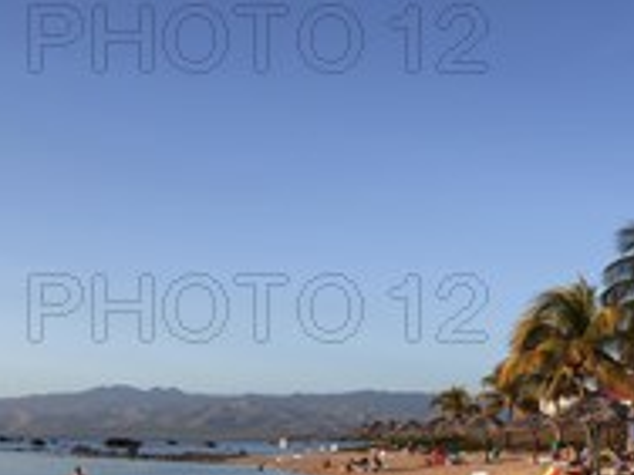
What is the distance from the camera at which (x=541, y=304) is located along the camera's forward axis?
32426 mm

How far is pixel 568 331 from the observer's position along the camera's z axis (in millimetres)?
31764

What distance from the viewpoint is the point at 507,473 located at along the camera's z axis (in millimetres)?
37123

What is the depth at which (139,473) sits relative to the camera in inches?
2478

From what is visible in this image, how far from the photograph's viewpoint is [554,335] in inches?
1251

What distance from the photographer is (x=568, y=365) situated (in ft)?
105

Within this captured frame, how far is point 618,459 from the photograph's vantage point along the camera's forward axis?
103 feet
